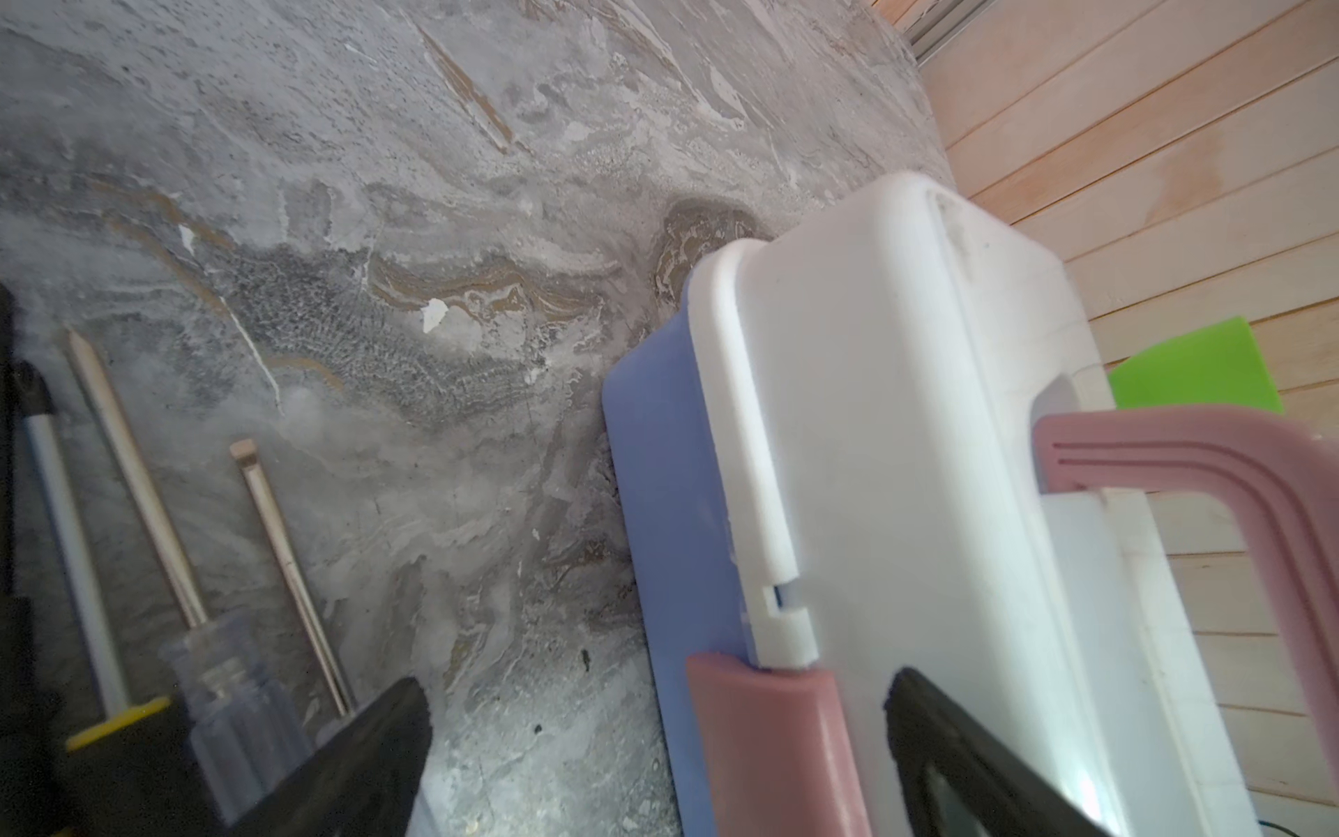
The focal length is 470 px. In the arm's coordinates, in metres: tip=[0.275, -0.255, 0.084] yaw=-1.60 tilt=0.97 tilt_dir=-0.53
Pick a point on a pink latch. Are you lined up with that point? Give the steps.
Pink latch: pixel (761, 739)
Spot straight below the gripper: (518, 669)
Offset right in the image ≈ 0.035 m
Offset up in the image ≈ -0.011 m
Image right, in the arm's axes = (cos(yaw), sin(yaw)) = (cos(-1.60), sin(-1.60)) = (-0.029, -1.000)
Image up, in the arm's axes = (-sin(yaw), cos(yaw)) = (1.000, -0.029)
Move = offset right * image right + offset up * image up = 0.035 * (-0.029, -1.000) + (-0.011) * (1.000, -0.029) = (-0.012, -0.035) m
New position = tip + move = (0.275, -0.255) + (-0.012, -0.035) = (0.263, -0.290) m
Distance to move = sqrt((-0.012)^2 + (-0.035)^2) = 0.037 m
Lined up (within 0.02 m)? 0.037 >= 0.02, so no
